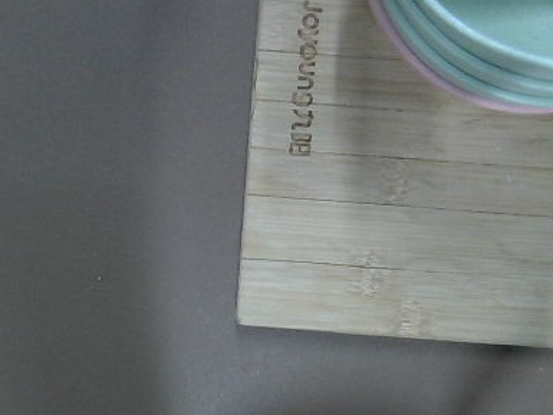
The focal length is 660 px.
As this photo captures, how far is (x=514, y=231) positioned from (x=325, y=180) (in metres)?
0.094

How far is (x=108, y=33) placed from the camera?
32.5 centimetres

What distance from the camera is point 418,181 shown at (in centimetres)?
32.4

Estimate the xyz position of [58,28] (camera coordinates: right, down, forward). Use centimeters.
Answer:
(-10.7, -8.8, 32.4)

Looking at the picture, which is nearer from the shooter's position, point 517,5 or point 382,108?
point 517,5

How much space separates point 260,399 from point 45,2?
0.226m

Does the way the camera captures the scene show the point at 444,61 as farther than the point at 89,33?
No

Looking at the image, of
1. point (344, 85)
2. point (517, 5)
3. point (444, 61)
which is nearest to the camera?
point (444, 61)

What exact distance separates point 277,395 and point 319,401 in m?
0.022

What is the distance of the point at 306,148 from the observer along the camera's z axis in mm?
320

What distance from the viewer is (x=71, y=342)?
1.084 feet

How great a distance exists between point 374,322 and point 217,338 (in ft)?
0.258

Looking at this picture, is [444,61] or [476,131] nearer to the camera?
[444,61]

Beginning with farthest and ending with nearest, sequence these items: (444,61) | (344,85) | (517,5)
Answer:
(344,85), (517,5), (444,61)

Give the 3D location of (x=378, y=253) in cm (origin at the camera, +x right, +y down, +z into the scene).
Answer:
(4.9, 2.2, 32.5)

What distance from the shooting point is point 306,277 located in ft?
1.060

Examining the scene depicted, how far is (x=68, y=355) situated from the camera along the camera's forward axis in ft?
1.085

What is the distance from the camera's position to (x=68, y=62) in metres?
0.325

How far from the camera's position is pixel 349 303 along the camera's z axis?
0.325m

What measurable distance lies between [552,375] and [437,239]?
0.319 feet

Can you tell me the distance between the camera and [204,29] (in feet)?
1.077

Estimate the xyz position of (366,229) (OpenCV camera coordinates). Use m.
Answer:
(0.043, 0.011, 0.324)

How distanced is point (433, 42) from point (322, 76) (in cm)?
8.8
